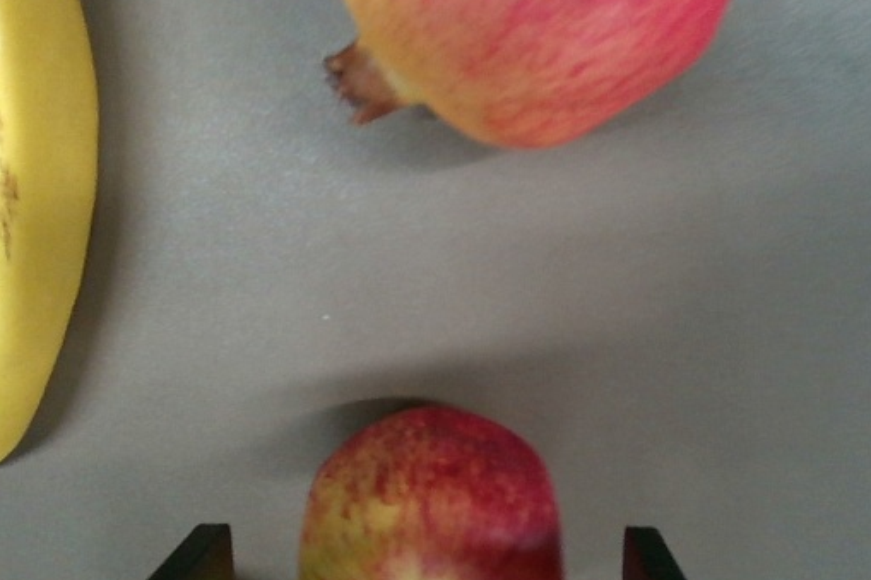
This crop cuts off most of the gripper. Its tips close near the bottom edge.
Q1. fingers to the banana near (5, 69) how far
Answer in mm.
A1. 147

